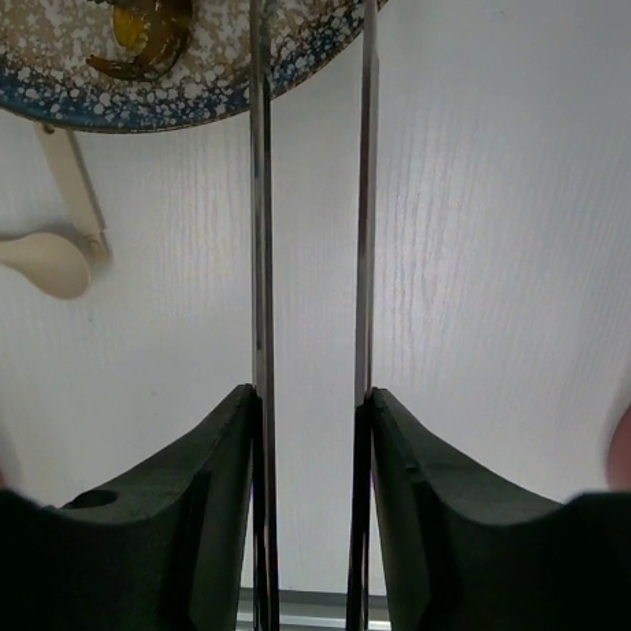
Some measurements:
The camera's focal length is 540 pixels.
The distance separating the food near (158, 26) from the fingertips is 17.0 cm.
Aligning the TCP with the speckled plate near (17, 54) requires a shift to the left.
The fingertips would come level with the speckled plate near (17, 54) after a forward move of 15.3 cm.
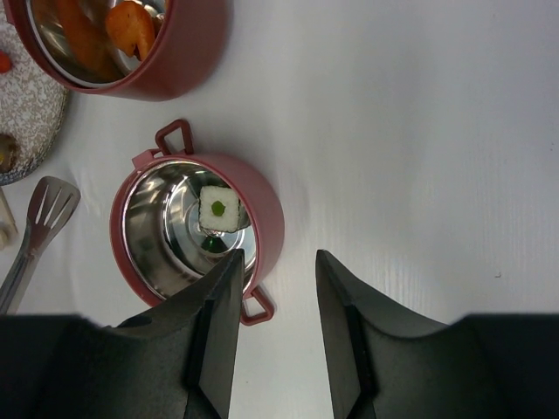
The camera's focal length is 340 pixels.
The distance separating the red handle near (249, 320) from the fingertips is 22.7 cm.
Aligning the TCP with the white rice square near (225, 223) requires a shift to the left.
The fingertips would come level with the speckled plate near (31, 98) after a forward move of 26.3 cm.
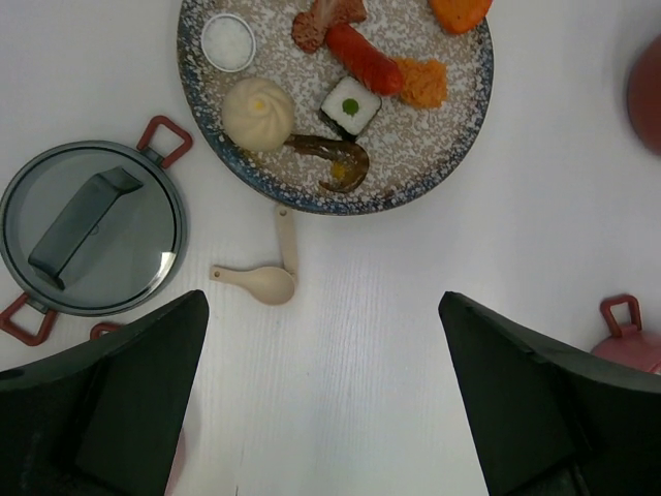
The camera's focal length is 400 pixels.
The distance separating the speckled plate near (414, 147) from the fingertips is 26.0 cm.
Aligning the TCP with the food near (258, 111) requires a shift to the left.
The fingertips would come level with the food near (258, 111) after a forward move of 20.5 cm.
